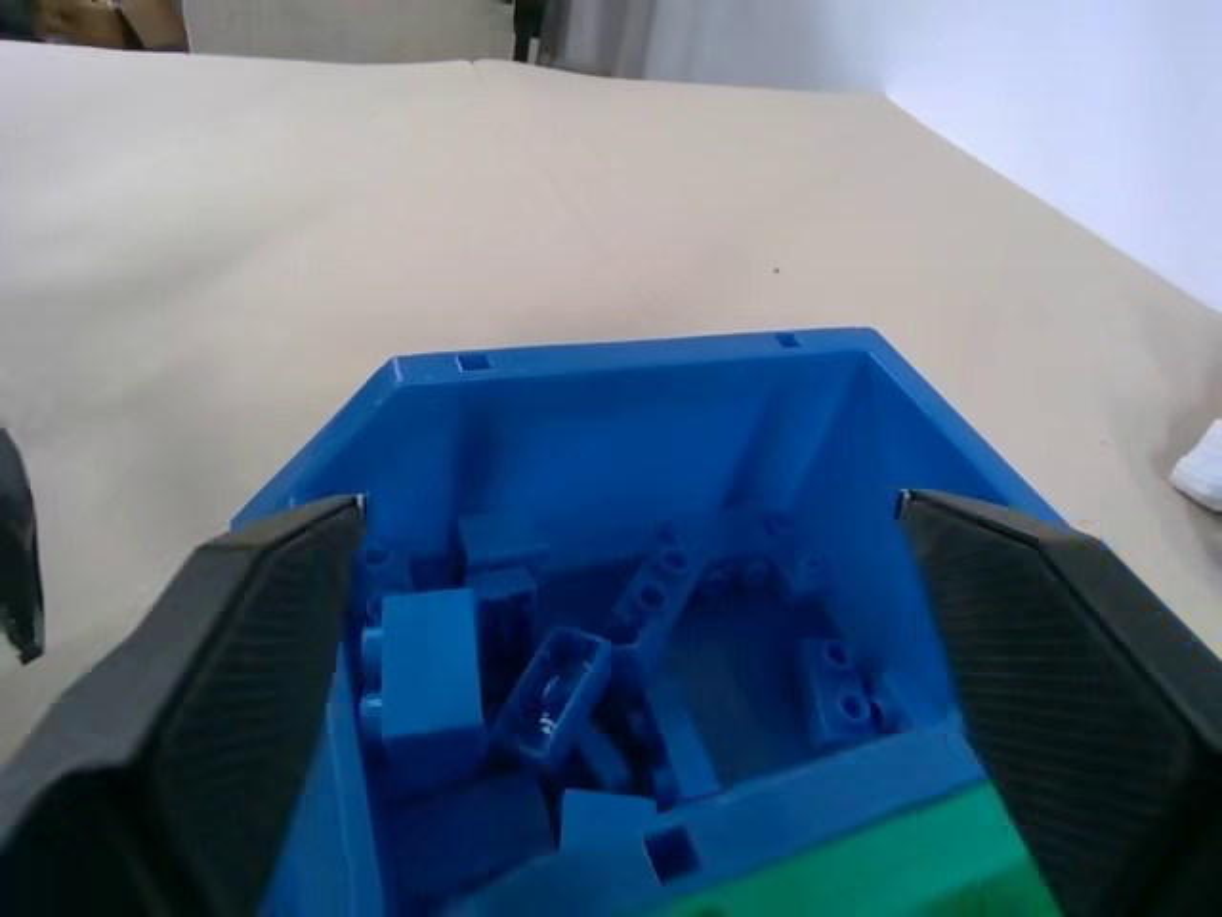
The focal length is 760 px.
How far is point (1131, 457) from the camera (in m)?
0.361
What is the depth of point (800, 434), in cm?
23.7
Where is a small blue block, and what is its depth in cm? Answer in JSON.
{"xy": [545, 715], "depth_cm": 18.1}
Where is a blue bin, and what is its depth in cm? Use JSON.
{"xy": [749, 453], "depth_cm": 23.6}
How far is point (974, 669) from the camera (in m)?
0.084
